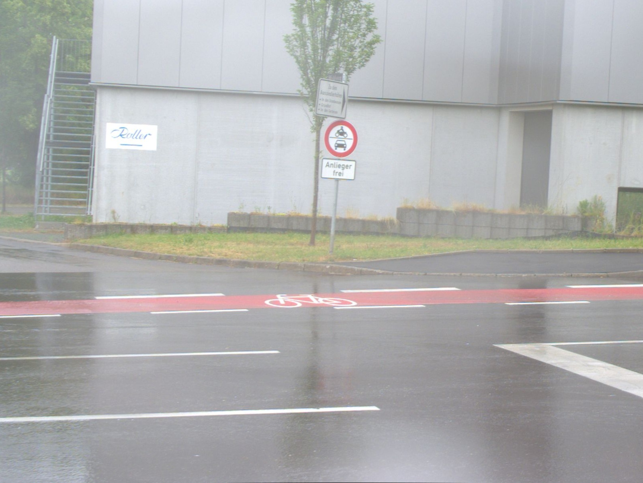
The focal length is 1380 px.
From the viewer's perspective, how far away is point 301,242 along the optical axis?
26149mm

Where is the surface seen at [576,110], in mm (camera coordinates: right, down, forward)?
(5491, -2807, 29632)

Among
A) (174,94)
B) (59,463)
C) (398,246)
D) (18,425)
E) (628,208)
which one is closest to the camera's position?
(59,463)

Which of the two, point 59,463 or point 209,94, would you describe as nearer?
point 59,463

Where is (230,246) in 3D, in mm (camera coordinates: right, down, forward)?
(-1572, 88, 23777)

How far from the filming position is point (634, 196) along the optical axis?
3417cm

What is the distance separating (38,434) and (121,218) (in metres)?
25.5

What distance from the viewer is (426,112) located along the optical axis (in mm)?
34251

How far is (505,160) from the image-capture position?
34.6 meters

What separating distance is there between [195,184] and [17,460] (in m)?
26.2

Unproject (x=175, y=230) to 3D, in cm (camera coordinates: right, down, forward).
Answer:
(-299, -23, 2821)

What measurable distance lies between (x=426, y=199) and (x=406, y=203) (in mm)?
499

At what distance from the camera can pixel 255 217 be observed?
28.4 m

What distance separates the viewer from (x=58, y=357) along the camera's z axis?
1129 centimetres

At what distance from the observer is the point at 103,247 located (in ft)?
85.1

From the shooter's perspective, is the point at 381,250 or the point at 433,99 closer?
the point at 381,250

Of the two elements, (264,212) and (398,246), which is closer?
(398,246)

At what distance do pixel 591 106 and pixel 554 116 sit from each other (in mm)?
2861

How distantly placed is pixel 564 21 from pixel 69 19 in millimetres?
33594

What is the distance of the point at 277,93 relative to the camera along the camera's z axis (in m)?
33.5

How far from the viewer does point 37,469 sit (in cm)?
736

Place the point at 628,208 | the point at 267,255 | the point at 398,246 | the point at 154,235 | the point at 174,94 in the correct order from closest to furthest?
the point at 267,255, the point at 398,246, the point at 154,235, the point at 628,208, the point at 174,94

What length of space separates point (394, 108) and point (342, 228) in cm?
639
